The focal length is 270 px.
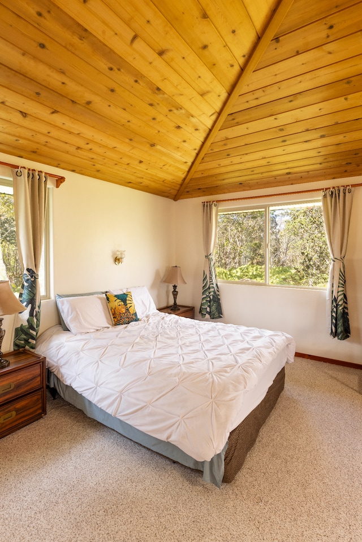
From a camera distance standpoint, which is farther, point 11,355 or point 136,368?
point 11,355

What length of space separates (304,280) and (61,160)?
133 inches

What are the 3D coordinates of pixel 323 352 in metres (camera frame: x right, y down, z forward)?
(1.89, 1.08, 3.61)

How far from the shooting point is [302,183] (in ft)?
11.9

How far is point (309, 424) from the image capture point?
2260 mm

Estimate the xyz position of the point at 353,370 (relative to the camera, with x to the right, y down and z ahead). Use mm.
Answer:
(2135, 1226, 3359)

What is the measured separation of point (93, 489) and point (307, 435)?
1.59 metres

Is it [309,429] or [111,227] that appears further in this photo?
[111,227]

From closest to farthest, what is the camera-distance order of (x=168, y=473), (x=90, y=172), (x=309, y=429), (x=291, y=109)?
(x=168, y=473), (x=309, y=429), (x=291, y=109), (x=90, y=172)

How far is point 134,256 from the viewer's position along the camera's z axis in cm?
405

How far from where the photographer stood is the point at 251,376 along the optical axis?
184 cm

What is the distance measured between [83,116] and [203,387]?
8.00 feet

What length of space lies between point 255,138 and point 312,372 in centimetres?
284

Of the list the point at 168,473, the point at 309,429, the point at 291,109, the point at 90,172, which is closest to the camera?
the point at 168,473

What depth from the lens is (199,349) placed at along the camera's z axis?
2.28 m

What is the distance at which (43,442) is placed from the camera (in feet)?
6.65

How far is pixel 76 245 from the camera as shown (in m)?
3.21

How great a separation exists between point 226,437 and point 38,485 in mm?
1194

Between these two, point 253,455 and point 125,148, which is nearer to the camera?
point 253,455

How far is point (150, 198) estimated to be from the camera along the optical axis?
4.32m

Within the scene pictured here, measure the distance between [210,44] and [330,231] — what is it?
8.03ft

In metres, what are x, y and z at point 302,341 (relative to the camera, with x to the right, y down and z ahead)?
(1.67, 0.97, 3.75)

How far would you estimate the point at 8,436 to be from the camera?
2.10 m
